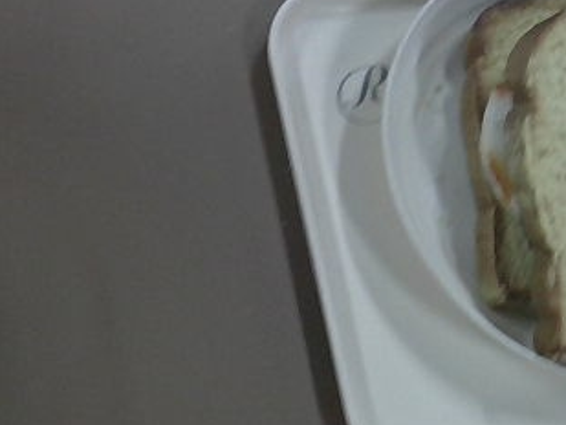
| point (449, 348) observed depth | 35.0 centimetres |
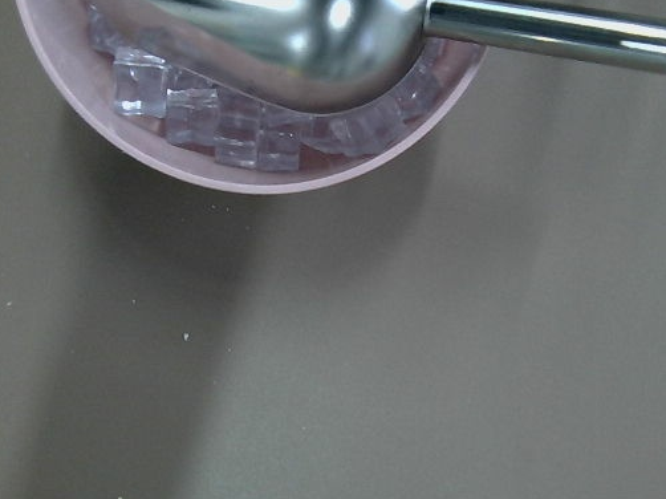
| point (581, 242) observed depth | 34.0 centimetres |
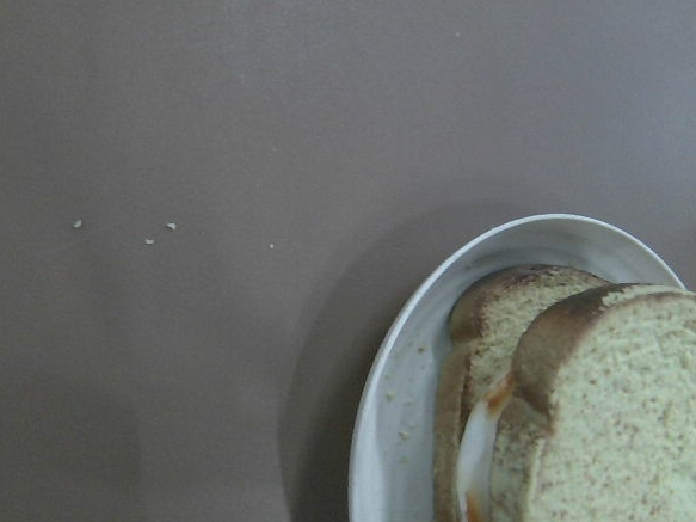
| point (265, 278) observed depth | 19.9 centimetres |
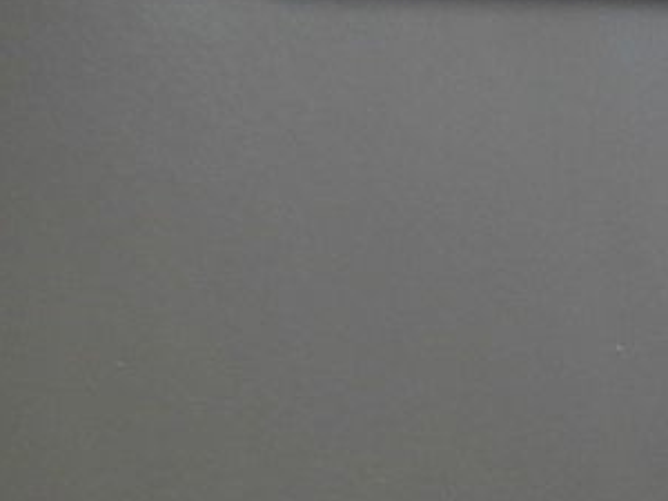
| point (279, 404) observed depth | 29.0 centimetres |
